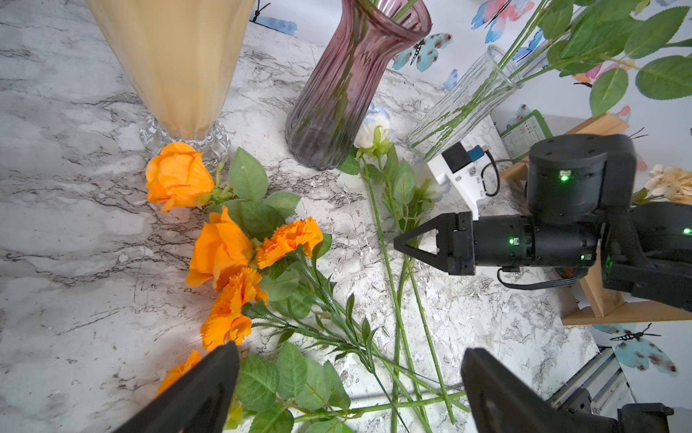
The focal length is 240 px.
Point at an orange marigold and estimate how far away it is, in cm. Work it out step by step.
Pixel: (301, 232)
Edge pixels: (257, 252), (322, 234)
Apparent size = √((322 - 257)² + (252 - 234)²) = 67 px
True size ≈ 6.9 cm
Depth = focal length × true size / apparent size = 240 × 6.9 / 67 = 24.7 cm
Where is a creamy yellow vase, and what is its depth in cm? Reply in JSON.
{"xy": [176, 41], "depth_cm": 16.0}
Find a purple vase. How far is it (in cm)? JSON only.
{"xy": [328, 114], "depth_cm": 29.7}
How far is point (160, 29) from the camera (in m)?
0.15
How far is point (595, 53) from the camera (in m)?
0.32
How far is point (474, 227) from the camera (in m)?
0.26
